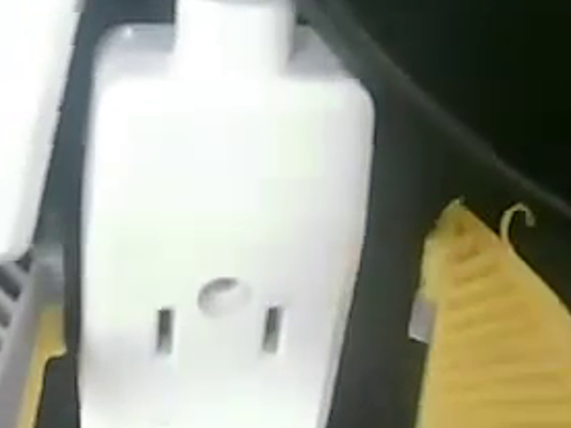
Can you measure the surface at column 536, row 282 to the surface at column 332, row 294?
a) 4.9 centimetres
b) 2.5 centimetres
b

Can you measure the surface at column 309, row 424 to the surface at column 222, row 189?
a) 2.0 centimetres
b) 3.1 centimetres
b

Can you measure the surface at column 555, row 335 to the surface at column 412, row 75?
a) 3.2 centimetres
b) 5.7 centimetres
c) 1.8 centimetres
a

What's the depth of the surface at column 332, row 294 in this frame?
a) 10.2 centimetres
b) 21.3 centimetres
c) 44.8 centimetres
a

